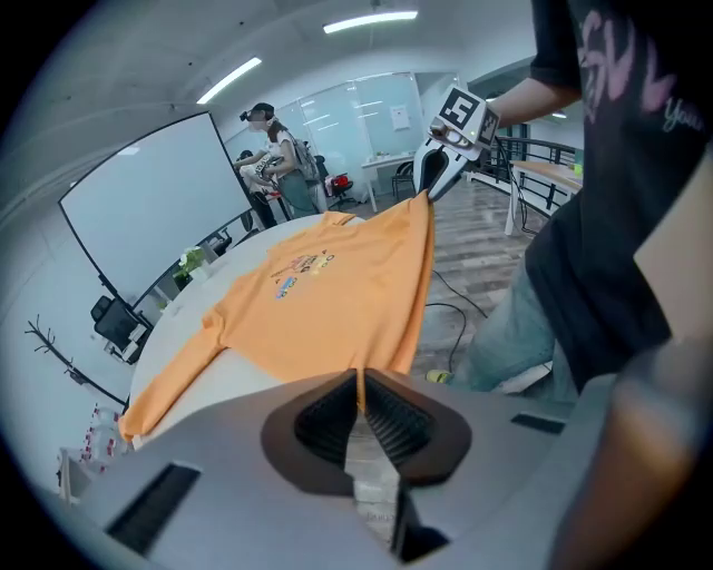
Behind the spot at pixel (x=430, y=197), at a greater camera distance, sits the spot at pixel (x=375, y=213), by 230.2 cm.
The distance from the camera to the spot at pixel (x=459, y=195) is 237.2 cm.
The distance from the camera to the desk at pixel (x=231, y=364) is 22.5 cm.
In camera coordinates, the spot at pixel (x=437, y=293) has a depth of 113.4 cm.
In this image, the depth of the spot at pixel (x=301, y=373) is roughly 18.7 cm.
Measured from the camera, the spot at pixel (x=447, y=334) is 90.2 cm away.
